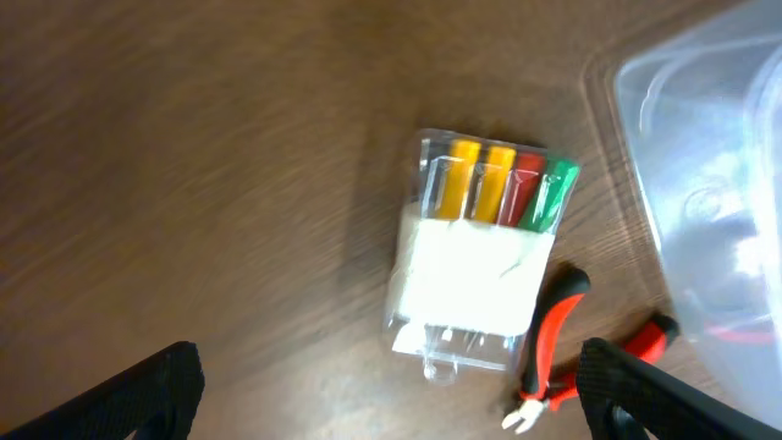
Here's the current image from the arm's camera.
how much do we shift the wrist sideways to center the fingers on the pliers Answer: 13.7 cm right
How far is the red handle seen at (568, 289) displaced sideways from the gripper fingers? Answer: 9.0 cm right
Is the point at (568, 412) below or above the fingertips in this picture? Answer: below
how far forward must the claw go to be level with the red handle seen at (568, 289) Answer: 9.5 cm
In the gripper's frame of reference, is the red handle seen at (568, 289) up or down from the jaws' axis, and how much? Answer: 4.7 cm down
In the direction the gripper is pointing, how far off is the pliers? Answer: 8.8 cm
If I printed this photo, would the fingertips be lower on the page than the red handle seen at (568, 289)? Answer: yes
